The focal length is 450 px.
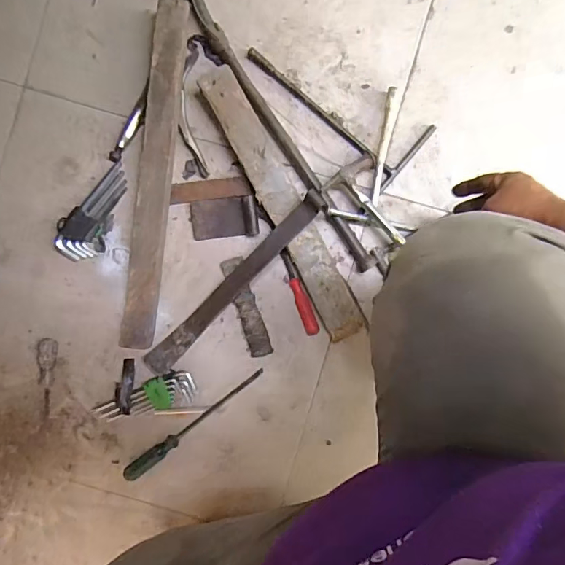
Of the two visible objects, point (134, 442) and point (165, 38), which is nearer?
point (165, 38)

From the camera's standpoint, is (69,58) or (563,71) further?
(69,58)

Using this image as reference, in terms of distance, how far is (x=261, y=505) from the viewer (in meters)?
0.75

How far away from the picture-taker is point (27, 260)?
0.77m

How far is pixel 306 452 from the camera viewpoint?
74.0cm

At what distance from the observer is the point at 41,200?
75.5 cm

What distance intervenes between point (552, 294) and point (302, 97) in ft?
1.78

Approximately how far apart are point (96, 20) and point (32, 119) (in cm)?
19.5

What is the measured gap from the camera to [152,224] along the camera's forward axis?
2.359ft

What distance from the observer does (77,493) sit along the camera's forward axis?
0.77 m

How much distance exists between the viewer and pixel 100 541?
0.76 m

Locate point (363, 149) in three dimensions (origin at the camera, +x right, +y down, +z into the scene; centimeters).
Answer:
(13.1, -21.3, 71.1)

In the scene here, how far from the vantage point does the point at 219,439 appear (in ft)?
2.48

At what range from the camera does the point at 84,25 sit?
76.1 centimetres

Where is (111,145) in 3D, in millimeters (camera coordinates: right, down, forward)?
(-280, -226, 763)

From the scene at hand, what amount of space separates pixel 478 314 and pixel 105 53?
0.74 meters

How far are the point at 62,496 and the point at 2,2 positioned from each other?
81.2 centimetres

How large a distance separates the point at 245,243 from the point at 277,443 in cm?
33.3

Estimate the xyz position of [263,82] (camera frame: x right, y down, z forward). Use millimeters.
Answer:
(-29, -322, 727)

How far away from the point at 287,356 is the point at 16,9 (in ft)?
2.35
